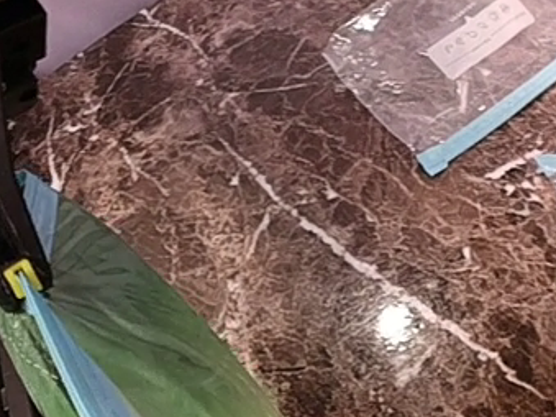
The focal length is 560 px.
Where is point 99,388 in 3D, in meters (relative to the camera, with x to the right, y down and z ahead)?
(-0.037, 0.038, 0.110)

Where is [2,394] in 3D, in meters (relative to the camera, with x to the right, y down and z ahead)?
(-0.191, 0.130, 0.344)

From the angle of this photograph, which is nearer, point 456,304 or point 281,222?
point 456,304

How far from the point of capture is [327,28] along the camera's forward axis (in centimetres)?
44.7

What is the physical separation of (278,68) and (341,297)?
0.211m

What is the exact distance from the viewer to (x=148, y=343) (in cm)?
14.6

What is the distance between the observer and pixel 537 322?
0.257 meters

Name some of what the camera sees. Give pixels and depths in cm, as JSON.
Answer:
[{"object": "zipper", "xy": [92, 398], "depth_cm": 10.7}]

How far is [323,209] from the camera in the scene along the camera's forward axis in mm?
342

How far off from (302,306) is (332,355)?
0.116 feet

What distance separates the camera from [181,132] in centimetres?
43.4

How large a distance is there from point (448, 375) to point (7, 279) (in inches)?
8.13

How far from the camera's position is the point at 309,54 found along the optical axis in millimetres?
434

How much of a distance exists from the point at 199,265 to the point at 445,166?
164 millimetres

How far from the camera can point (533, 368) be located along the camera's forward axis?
245 mm

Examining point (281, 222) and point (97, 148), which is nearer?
point (281, 222)

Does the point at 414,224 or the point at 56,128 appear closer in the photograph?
the point at 414,224

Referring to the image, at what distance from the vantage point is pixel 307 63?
0.429 metres
